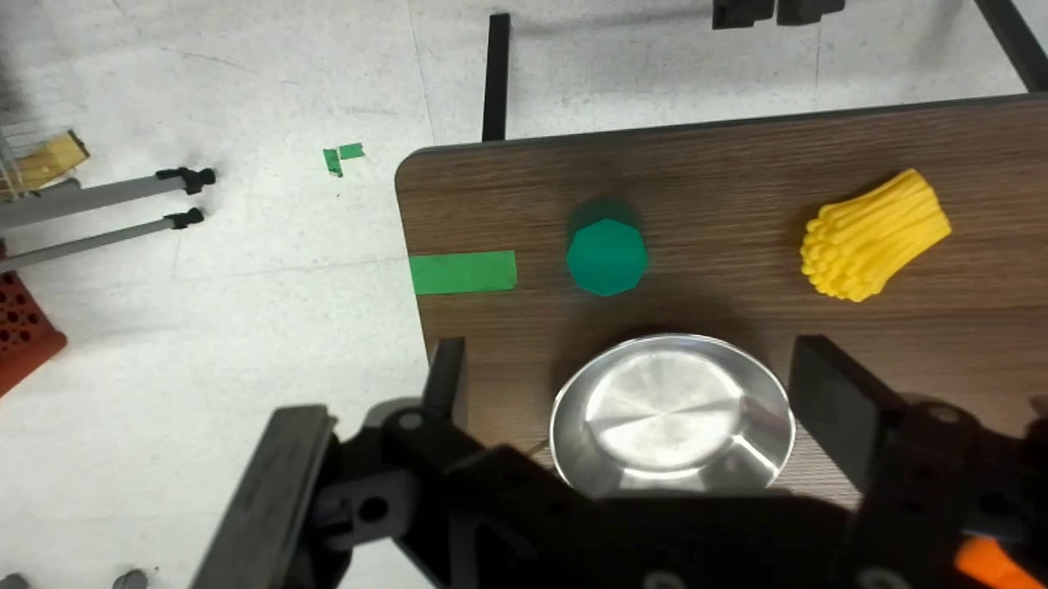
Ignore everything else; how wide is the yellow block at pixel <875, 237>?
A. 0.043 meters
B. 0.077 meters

A

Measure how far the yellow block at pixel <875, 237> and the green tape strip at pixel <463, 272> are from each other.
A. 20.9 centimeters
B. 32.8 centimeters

A

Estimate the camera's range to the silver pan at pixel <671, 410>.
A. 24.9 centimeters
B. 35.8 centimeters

B

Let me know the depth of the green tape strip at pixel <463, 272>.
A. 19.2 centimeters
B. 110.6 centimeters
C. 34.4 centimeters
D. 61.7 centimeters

C

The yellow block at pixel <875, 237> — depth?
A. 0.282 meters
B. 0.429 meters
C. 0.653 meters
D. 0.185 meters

A

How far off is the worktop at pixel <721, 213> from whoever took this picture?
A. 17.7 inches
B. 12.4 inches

B

